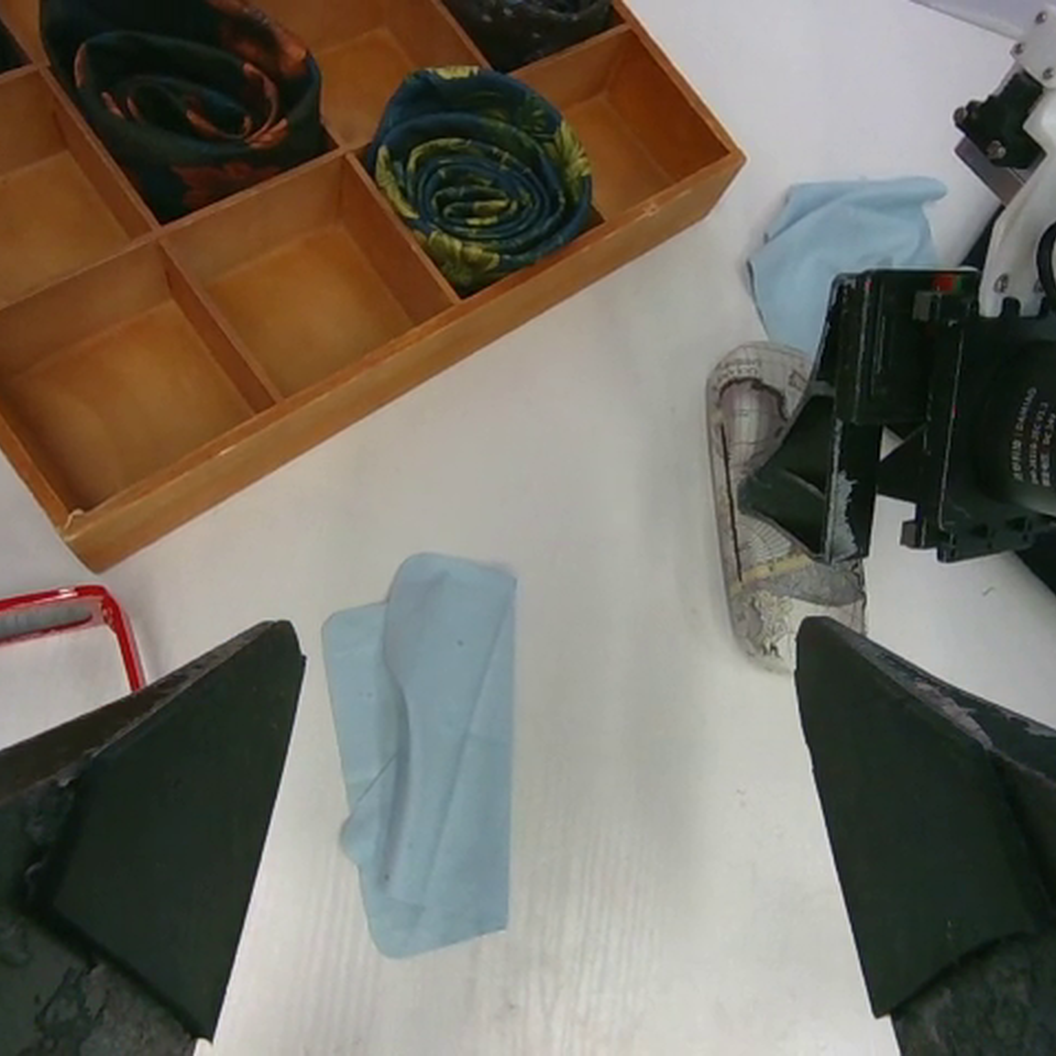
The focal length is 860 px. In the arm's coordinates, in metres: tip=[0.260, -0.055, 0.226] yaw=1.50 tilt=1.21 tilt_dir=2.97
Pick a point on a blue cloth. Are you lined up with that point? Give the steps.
Blue cloth: pixel (419, 665)
Where the gripper would land if lowered straight down: (409, 737)
Gap right in the image ≈ 0.003 m
Gap up in the image ≈ 0.028 m
Image right, in the arm's axes = (cos(yaw), sin(yaw)) = (cos(1.50), sin(1.50)) = (0.071, 0.997)
Image up, in the arm's axes = (-sin(yaw), cos(yaw)) = (-0.997, 0.071)
Move = gap right × image right + gap up × image up = 0.003 × (0.071, 0.997) + 0.028 × (-0.997, 0.071) = (-0.028, 0.005) m
New position = tip + move = (0.260, -0.055) + (-0.028, 0.005) = (0.232, -0.050) m
Length of the move = √((-0.028)² + 0.005²) = 0.028 m
Lined up (within 0.02 m)? 0.028 ≥ 0.02, so no
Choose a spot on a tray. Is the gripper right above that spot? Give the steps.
Tray: pixel (144, 361)
Where the gripper would land if lowered straight down: (409, 737)
Gap right in the image ≈ -0.117 m
Gap up in the image ≈ 0.148 m
Image right, in the arm's axes = (cos(yaw), sin(yaw)) = (cos(1.50), sin(1.50)) = (0.071, 0.997)
Image up, in the arm's axes = (-sin(yaw), cos(yaw)) = (-0.997, 0.071)
Move = gap right × image right + gap up × image up = -0.117 × (0.071, 0.997) + 0.148 × (-0.997, 0.071) = (-0.156, -0.106) m
New position = tip + move = (0.260, -0.055) + (-0.156, -0.106) = (0.104, -0.161) m
Length of the move = √((-0.156)² + (-0.106)²) = 0.189 m
Lined up (within 0.02 m)? 0.189 ≥ 0.02, so no
